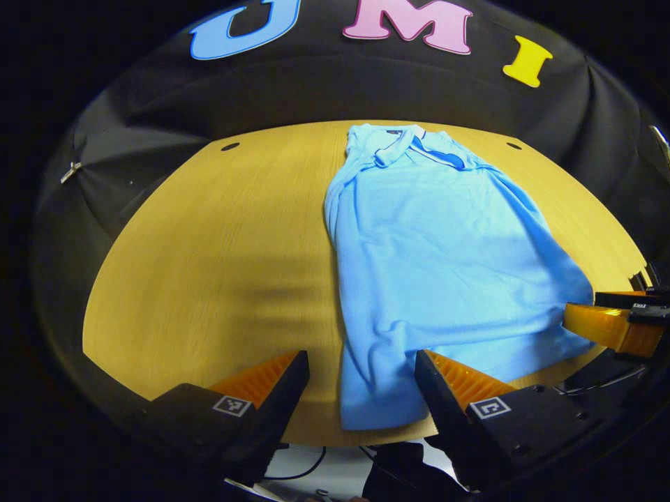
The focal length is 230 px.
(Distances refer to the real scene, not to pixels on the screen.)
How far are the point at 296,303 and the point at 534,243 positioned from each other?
275 mm

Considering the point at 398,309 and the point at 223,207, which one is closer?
the point at 398,309

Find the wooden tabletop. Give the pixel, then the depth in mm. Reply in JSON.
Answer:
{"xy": [211, 245], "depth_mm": 241}

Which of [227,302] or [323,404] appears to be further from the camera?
[227,302]

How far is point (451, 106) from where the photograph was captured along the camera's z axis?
46.6 cm

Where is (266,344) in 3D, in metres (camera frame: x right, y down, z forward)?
(-0.056, 0.082, 0.156)

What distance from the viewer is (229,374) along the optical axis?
139 mm

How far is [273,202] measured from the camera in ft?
0.93

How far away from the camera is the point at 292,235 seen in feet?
0.77

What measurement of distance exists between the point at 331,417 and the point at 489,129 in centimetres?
89.7

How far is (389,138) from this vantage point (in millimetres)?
426

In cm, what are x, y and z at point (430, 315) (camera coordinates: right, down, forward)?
(7.4, 5.8, 15.7)

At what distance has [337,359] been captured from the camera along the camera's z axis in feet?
0.47

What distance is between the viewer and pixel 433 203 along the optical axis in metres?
0.25

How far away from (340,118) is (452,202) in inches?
19.79

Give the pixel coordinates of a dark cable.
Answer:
(310, 466)

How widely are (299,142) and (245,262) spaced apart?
369mm

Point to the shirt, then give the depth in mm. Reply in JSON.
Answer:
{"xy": [435, 265], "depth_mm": 192}

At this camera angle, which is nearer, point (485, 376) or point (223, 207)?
point (485, 376)

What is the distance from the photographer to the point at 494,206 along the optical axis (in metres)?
0.24
